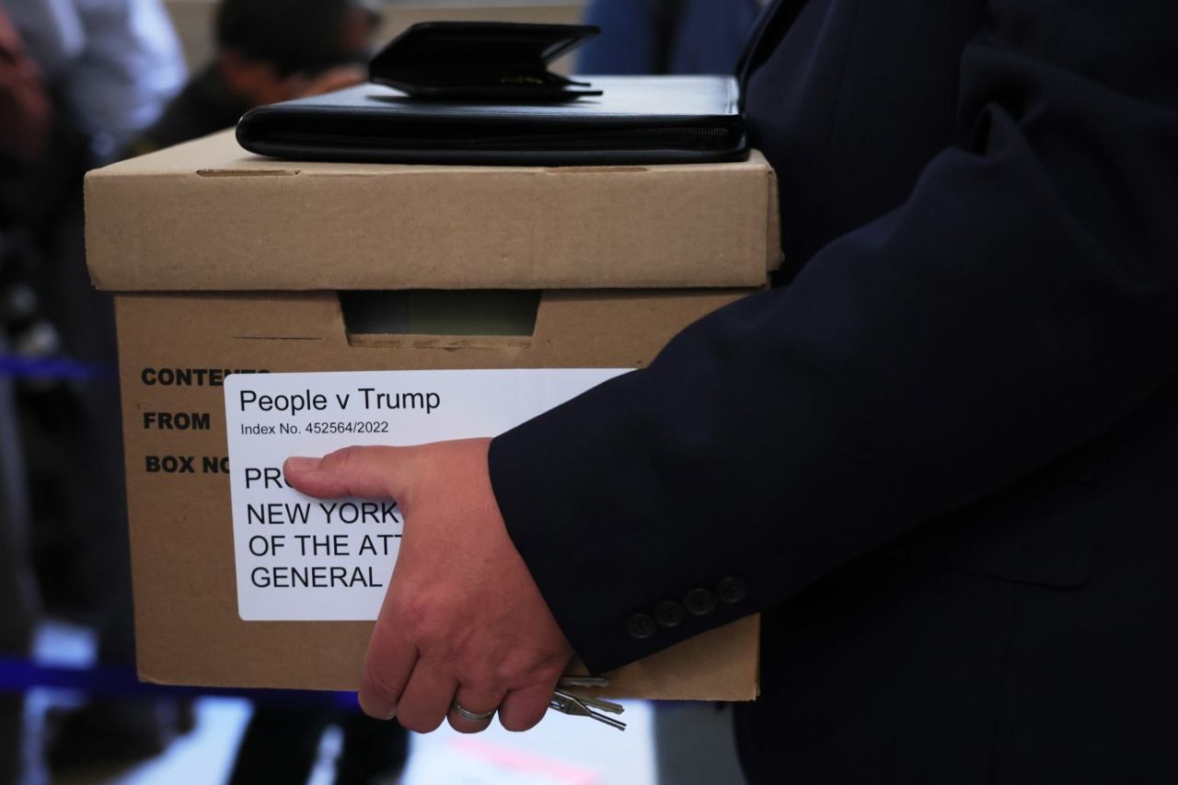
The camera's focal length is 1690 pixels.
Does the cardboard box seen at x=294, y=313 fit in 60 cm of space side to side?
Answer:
Yes
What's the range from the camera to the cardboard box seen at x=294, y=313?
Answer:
80.6 cm
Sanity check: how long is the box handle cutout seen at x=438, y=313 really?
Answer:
9.5 cm
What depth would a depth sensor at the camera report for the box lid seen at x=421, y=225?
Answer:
78.5 cm
